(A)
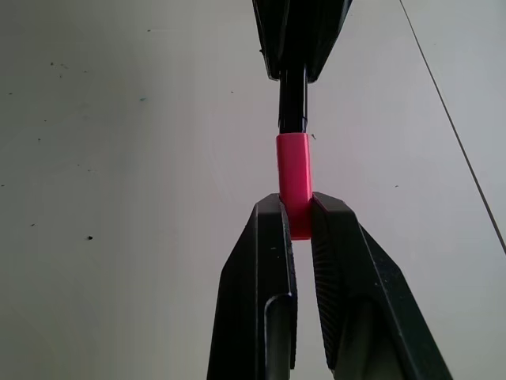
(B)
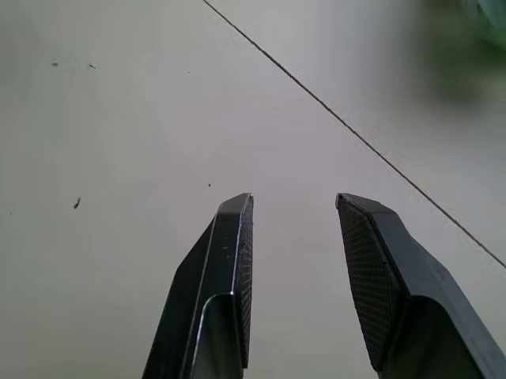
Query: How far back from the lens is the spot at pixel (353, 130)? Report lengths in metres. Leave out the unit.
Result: 0.202
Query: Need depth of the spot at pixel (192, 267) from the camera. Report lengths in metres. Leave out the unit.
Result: 0.065
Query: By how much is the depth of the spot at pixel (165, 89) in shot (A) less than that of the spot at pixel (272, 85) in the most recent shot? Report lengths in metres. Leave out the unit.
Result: 0.033
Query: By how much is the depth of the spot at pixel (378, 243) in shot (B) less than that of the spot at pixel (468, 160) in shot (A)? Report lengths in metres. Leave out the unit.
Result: 0.134
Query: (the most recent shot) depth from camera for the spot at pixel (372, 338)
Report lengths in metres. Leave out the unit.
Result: 0.070
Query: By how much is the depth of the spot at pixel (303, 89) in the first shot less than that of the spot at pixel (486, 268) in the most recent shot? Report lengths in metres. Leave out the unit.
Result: 0.067
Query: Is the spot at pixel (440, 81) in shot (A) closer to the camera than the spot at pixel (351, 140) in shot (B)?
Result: No
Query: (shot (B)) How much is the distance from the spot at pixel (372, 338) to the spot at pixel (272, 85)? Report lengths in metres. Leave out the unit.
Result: 0.176
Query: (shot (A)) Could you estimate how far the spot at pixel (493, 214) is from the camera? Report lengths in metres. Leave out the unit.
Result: 0.187
